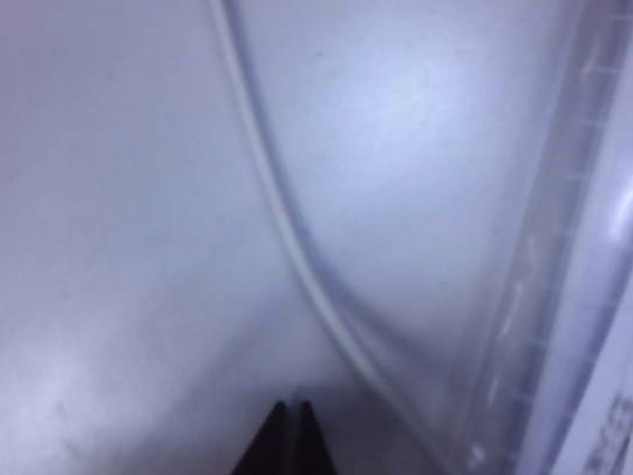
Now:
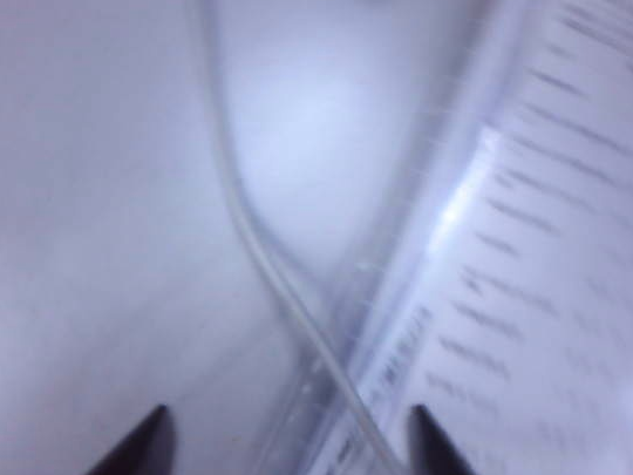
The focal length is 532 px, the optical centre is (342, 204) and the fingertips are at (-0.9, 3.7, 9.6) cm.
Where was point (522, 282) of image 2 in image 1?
out of view
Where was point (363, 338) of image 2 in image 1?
[526, 454]
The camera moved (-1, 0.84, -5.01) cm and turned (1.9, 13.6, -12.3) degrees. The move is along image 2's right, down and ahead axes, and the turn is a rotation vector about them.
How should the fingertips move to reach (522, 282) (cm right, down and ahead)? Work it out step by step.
Match in image 1: out of view, so can't triangulate
Depth by eye: about 15.6 cm
Right of the camera = (x - centre x) * depth / focal length = (522 - 342) * 15.6 / 532 = 5.3 cm
Down from the camera = (y - centre y) * depth / focal length = (282 - 204) * 15.6 / 532 = 2.3 cm
Offset = (right, down, depth) - fingertips = (5.3, 2.3, 15.6) - (-0.9, 3.7, 9.6) = (6.2, -1.4, 6.0) cm
Between the fingers? no
